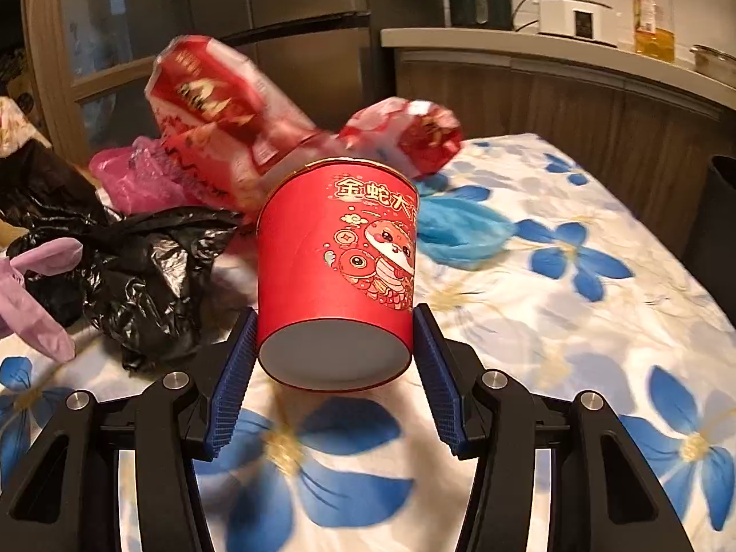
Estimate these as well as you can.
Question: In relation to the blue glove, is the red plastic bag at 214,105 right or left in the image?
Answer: left

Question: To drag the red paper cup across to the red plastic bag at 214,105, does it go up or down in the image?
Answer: up

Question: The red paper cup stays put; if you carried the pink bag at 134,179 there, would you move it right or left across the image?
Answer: right

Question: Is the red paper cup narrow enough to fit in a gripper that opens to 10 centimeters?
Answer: yes

